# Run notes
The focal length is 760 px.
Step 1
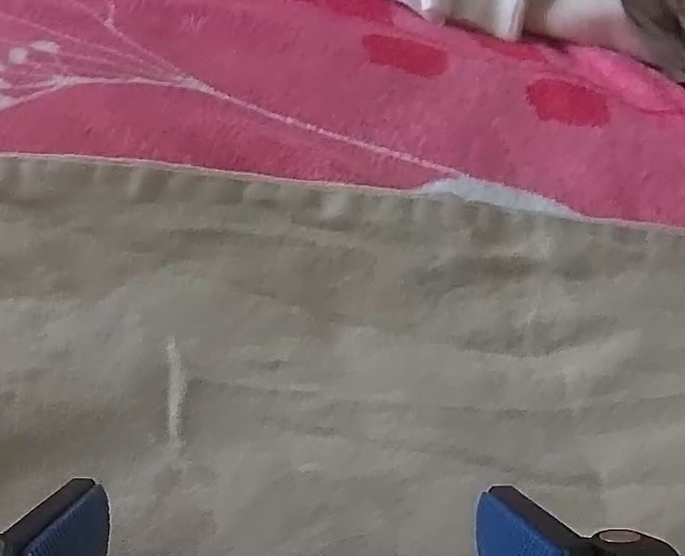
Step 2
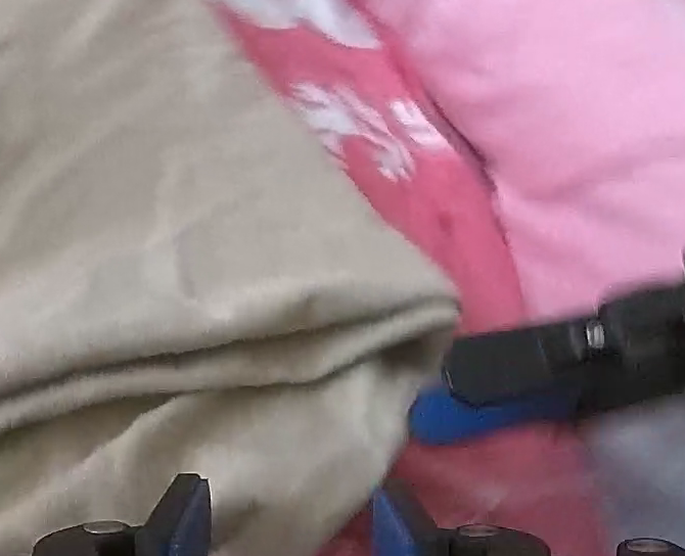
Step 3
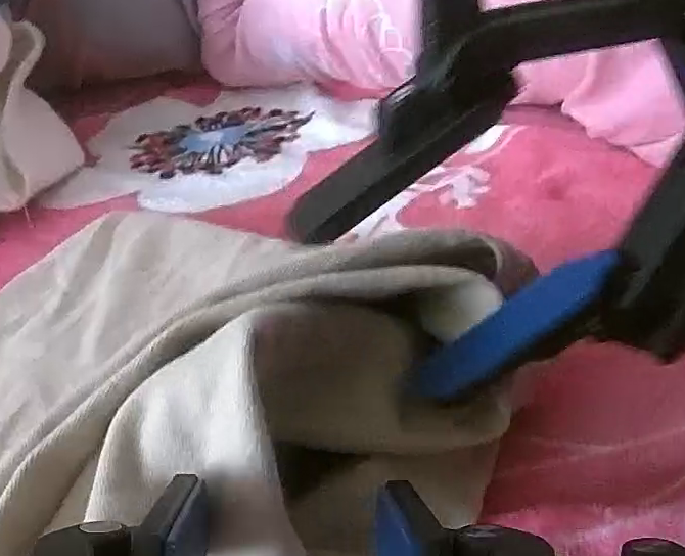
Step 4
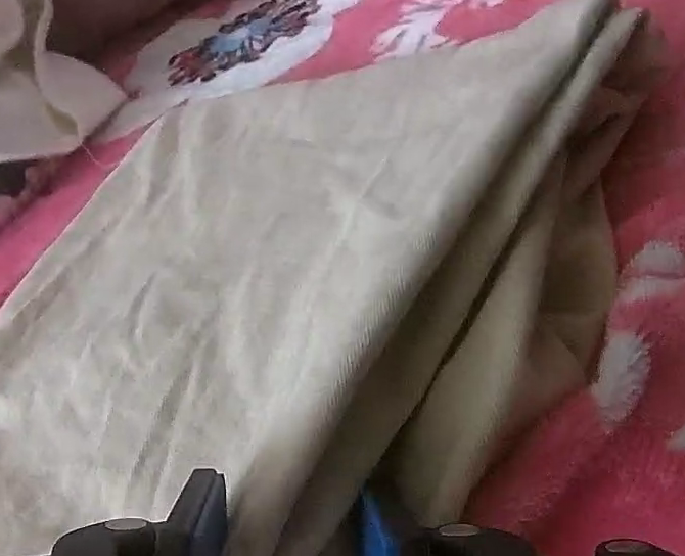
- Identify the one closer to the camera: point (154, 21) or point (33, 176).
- point (33, 176)
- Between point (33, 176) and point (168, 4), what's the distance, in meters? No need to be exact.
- 0.26 meters
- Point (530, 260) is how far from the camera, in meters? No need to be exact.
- 0.15 meters
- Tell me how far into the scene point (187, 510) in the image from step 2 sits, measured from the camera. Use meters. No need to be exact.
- 0.12 meters
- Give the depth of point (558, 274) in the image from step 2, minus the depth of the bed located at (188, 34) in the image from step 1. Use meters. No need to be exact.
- 0.06 meters
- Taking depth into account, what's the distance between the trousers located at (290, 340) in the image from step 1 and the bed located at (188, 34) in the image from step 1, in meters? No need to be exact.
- 0.20 meters
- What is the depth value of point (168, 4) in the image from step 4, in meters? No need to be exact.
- 0.57 meters
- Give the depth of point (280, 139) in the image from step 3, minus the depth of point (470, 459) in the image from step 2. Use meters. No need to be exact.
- 0.19 meters
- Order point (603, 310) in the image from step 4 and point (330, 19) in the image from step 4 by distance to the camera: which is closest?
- point (603, 310) in the image from step 4
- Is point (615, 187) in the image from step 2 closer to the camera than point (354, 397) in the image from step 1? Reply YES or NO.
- NO
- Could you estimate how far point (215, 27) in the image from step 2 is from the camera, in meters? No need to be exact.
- 0.30 meters
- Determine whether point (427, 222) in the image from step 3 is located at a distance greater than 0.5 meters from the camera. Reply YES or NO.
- NO
